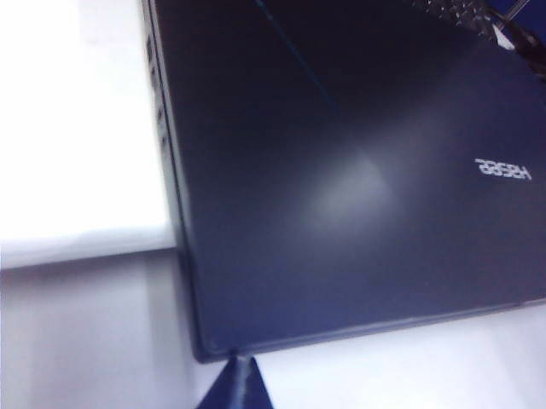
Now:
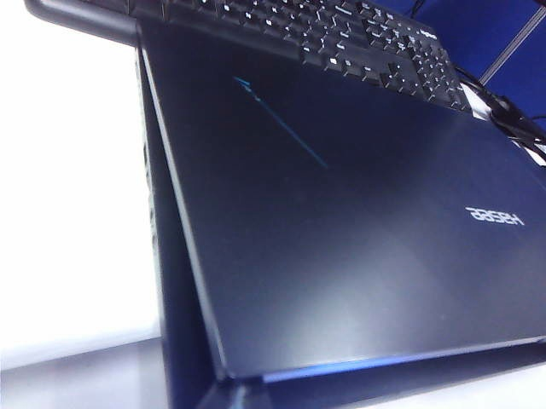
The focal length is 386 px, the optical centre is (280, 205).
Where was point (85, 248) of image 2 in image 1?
[84, 146]
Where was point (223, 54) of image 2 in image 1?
out of view
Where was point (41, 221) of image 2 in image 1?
[32, 113]
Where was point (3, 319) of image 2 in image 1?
out of view
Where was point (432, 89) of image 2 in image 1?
[458, 14]
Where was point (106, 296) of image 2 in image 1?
[109, 198]
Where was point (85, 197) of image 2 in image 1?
[82, 91]
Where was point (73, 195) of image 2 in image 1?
[68, 88]
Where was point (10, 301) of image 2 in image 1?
out of view
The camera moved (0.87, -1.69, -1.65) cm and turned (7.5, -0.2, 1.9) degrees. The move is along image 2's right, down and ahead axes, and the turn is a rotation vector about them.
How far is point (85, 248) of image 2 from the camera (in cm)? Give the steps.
Match in image 1: (84, 146)
Lens distortion: small
Without the rotation = (84, 146) rotated by (-7.5, 0.2, -1.9) degrees = (87, 203)
Shift in y = 203 - 248 = -45 px
Pixels from centre = 203 - 205 = -2 px
Depth = (focal length * move down - pixels from centre * move ahead) / shift = (386 * (-1.69) - (-2) * (-1.65)) / (-45) = (-652.34 - 3.3) / (-45) = -655.64 / (-45) = 14.6 cm
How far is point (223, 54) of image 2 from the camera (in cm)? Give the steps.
Match in image 1: out of view, so can't triangulate
Depth by eye ≈ 27.0 cm
